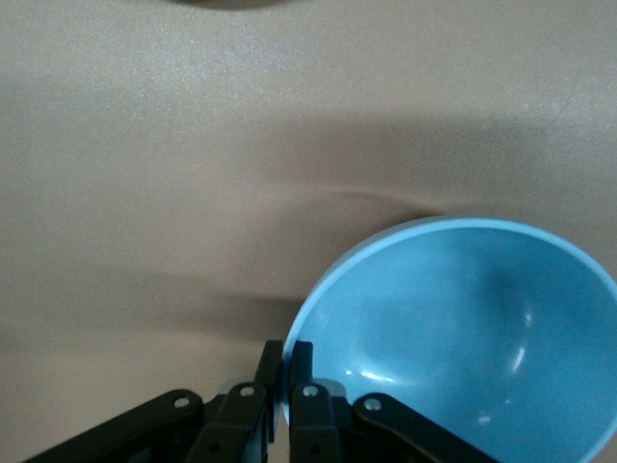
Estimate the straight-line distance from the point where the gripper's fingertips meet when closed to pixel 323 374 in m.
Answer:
0.024

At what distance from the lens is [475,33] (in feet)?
0.503

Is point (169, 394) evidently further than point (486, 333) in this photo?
No

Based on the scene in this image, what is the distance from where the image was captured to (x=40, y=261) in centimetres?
19.3

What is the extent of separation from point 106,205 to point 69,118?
0.043m

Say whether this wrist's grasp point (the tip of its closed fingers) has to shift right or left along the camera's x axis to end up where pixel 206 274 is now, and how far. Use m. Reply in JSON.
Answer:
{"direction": "left", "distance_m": 0.043}

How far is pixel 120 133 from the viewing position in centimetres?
17.1

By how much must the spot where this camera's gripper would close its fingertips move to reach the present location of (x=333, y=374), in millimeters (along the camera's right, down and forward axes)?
(21, 6, 20)

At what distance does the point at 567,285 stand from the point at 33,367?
0.913 feet

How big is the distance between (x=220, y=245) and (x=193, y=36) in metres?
0.094

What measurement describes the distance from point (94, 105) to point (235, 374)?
0.506ft

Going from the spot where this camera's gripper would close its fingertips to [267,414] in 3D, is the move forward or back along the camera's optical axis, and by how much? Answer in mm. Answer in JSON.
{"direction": "back", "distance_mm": 42}

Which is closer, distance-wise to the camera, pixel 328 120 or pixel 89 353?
pixel 328 120

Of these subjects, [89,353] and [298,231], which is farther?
[89,353]

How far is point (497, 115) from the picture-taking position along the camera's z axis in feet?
0.535

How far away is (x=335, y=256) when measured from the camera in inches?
7.34

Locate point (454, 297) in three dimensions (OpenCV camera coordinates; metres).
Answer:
(0.070, 0.030, 0.183)

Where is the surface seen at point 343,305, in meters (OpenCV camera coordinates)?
(0.016, 0.034, 0.182)

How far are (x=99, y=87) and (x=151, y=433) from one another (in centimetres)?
14.6

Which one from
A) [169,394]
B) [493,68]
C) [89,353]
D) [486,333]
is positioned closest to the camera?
[169,394]

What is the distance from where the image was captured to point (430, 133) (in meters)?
0.166

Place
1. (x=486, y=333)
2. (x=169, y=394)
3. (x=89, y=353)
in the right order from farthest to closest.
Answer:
(x=89, y=353) → (x=486, y=333) → (x=169, y=394)

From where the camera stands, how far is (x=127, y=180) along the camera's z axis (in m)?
0.178

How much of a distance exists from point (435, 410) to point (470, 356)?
0.107ft

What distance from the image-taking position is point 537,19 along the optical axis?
0.496 feet

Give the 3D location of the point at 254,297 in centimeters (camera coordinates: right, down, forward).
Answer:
(-3.0, 3.2, 19.5)

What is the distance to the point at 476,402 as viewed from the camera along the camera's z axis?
0.594 ft
